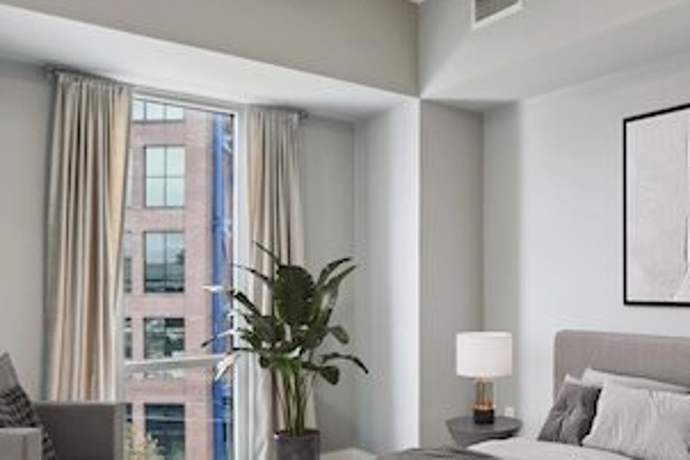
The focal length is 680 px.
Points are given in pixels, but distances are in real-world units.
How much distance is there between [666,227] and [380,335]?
2.37m

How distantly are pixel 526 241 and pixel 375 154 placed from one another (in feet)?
4.76

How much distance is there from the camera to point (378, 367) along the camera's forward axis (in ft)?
17.0

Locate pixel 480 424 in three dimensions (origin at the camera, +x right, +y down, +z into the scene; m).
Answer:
(0.85, 1.22, 4.09)

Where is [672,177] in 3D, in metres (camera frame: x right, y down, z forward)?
(1.83, -0.31, 3.57)

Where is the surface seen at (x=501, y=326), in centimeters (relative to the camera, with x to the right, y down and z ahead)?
(114, 70, 478)

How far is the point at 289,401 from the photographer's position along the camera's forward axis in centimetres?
481

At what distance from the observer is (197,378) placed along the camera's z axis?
511cm

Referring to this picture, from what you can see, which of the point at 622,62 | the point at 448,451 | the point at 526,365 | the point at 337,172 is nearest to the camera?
the point at 448,451

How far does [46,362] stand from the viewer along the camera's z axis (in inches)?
176

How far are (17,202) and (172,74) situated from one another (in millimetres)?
1175

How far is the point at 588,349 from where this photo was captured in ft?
12.8

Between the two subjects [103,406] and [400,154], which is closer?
[103,406]

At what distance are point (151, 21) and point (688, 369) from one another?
11.1 ft

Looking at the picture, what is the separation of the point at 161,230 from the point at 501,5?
2735 mm

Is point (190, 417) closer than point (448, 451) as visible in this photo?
No

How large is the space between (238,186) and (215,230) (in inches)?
14.0

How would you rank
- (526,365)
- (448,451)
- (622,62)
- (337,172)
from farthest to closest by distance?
(337,172)
(526,365)
(622,62)
(448,451)

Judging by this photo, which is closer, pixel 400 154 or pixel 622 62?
pixel 622 62

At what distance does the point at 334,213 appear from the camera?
18.2 ft

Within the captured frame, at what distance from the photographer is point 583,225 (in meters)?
4.17

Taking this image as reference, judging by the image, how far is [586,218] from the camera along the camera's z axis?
4.15m

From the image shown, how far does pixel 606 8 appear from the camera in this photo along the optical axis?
3.37m
